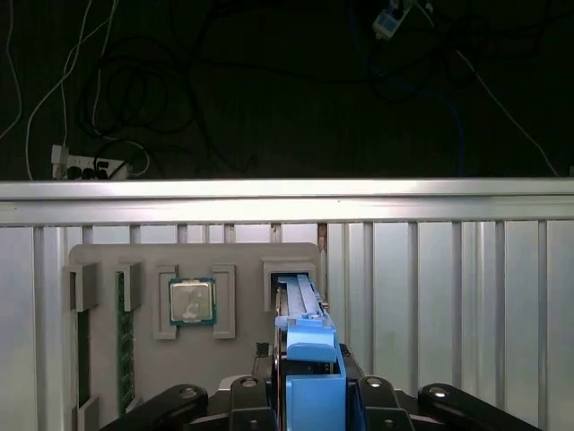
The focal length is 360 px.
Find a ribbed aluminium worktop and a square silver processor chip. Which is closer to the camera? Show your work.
Ribbed aluminium worktop: pixel (448, 314), depth ~ 31.2 cm
Square silver processor chip: pixel (192, 301), depth ~ 28.1 cm
Comparison: 28.1 < 31.2
Closer: square silver processor chip
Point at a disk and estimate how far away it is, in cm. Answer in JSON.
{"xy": [306, 332], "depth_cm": 13.9}
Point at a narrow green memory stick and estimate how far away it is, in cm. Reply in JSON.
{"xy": [125, 336], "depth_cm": 27.4}
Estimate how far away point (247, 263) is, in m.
0.29
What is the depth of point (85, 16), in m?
1.10
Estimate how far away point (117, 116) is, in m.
1.11
